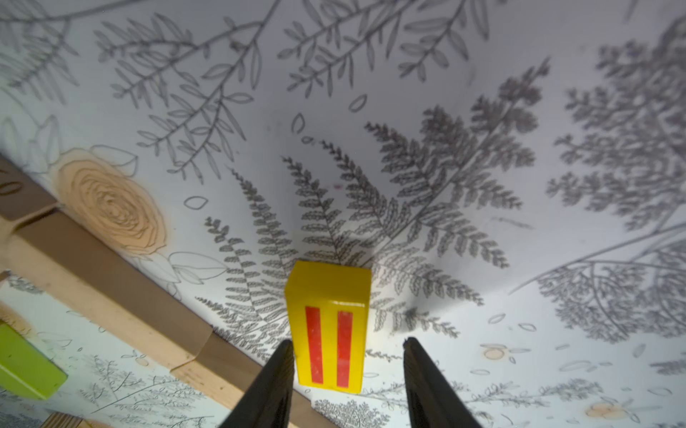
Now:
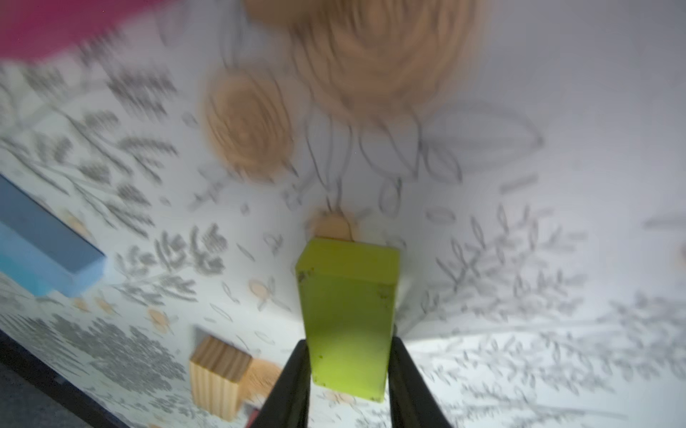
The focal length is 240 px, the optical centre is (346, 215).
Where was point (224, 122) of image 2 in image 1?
out of view
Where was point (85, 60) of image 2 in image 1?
out of view
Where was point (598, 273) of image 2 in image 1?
[138, 371]
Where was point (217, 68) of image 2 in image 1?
out of view
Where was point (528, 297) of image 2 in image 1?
[134, 381]
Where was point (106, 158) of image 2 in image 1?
out of view
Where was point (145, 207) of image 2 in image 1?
out of view
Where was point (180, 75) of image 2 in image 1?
out of view
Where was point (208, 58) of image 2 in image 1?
out of view
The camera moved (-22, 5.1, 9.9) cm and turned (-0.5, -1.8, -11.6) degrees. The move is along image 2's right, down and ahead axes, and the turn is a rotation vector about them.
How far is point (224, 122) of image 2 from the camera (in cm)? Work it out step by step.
Same point in image 1: out of view, so can't triangulate
Estimated depth ≈ 7.5 cm
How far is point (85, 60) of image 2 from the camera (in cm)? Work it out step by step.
Same point in image 1: out of view, so can't triangulate
Estimated depth ≈ 7.7 cm
